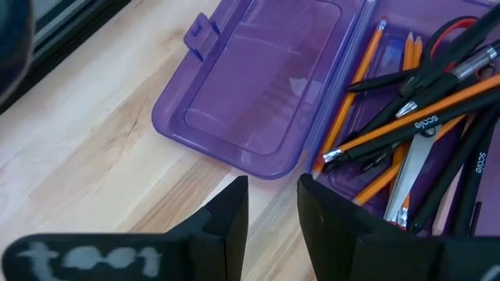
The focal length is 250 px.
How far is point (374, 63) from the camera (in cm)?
24.3
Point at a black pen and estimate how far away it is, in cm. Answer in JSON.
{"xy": [476, 161], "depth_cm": 19.8}
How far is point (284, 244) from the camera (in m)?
0.20
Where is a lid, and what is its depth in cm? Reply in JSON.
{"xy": [238, 104], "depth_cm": 24.1}
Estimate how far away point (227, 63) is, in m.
0.26
